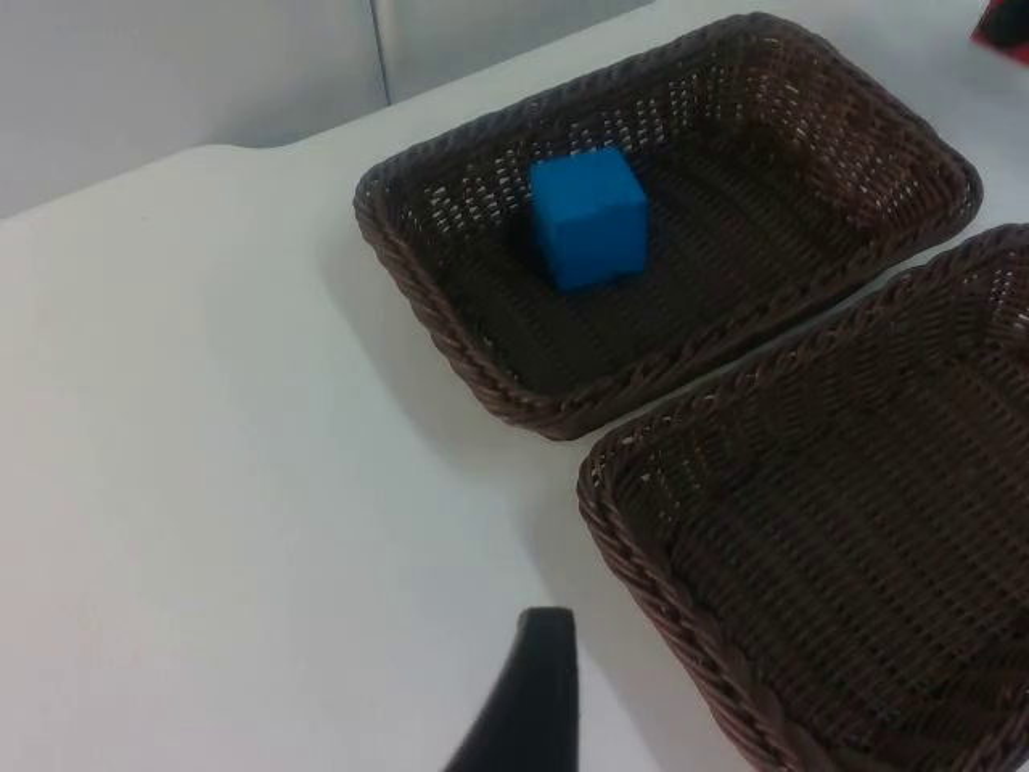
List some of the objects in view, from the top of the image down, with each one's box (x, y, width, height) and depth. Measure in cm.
- brown wicker basket: [355, 14, 626, 425]; 58.9 cm
- blue cube: [529, 148, 119, 143]; 50.6 cm
- brown wicker basket: [579, 227, 450, 545]; 46.2 cm

